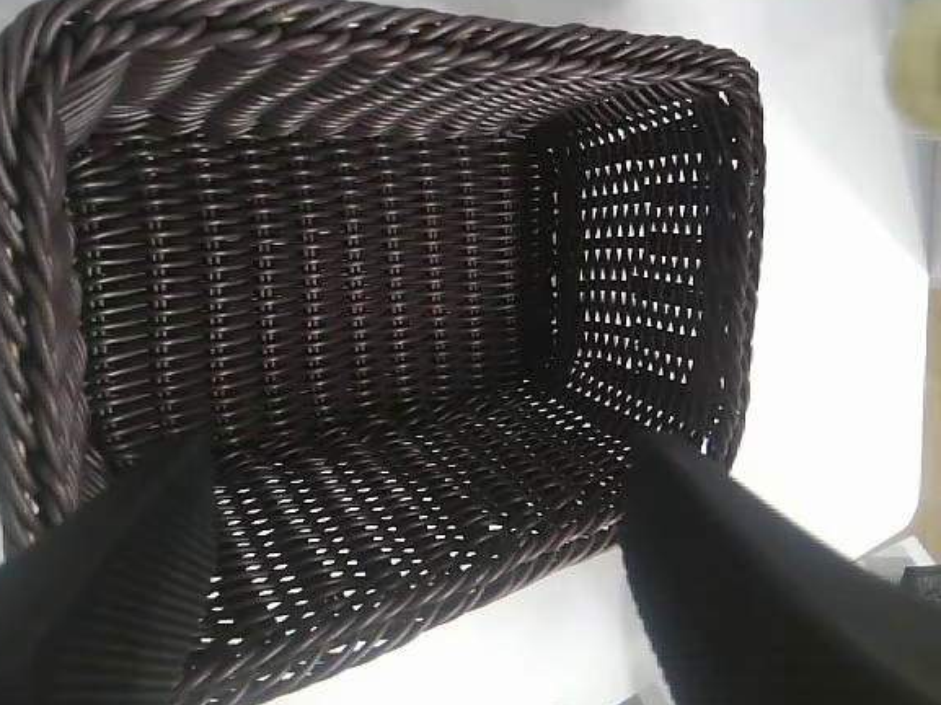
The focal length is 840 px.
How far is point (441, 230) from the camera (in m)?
0.357
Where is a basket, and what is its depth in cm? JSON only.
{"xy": [369, 333], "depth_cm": 34.2}
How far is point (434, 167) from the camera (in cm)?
35.2
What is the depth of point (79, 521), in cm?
8.9
